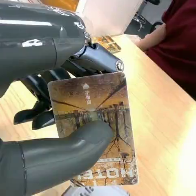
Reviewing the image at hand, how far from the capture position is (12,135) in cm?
22.5

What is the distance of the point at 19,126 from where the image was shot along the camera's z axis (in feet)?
0.77

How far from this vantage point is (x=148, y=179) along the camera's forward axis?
0.826 feet

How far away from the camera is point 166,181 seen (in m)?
0.26
